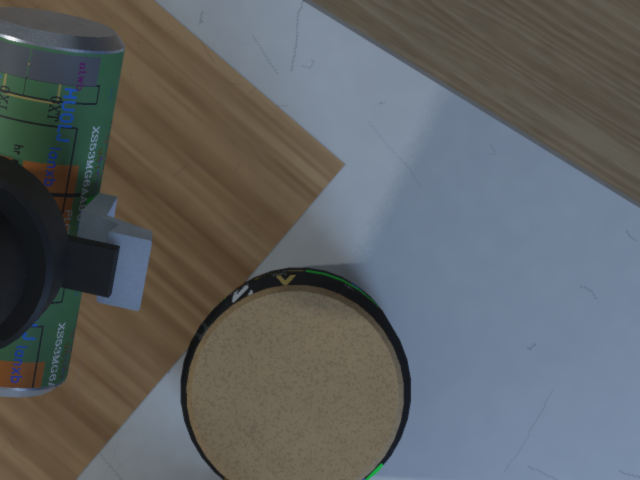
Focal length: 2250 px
Q1. is the spot at column 526, row 343 more distant from the lens than the jar at column 296, row 381
Return JSON.
A1. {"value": true}

Q2. If you measured straight from the jar at column 296, row 381 to the spot at column 46, row 160 with a ruler, what would you get in inches? Return JSON.
A2. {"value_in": 4.9}

Q3. distance camera the spot at column 8, row 194
Measure in inches. Return JSON.
A3. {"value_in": 28.2}

Q4. The spot at column 275, row 425 is how far from the camera in inches? Return JSON.
A4. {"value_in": 32.5}

Q5. Which of the spot at column 302, row 100 or the spot at column 46, row 160 is the shorter distance from the camera? Return JSON.
A5. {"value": "spot at column 46, row 160"}

Q6. What's the camera's distance to the spot at column 374, row 61 in inches? Return JSON.
A6. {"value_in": 37.6}

Q7. what is distance of the spot at column 622, row 205 to the camera
Measure in inches. Return JSON.
A7. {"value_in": 37.7}

Q8. Length of the straight line joining the spot at column 8, row 194 and the spot at column 302, row 100 in inches? Return JSON.
A8. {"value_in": 10.3}

